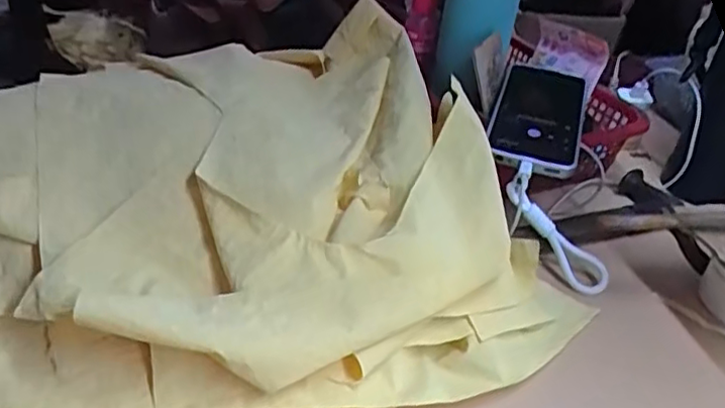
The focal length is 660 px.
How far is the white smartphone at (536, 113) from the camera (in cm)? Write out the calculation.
Edge pixels: (556, 70), (533, 172)
Physical size parallel to the image plane: about 9.3 cm
Size in the image = sqrt((556 - 533)^2 + (172 - 70)^2) = 105 px
Depth = focal length * physical size / size in the image = 660 * 9.3 / 105 = 58.5 cm
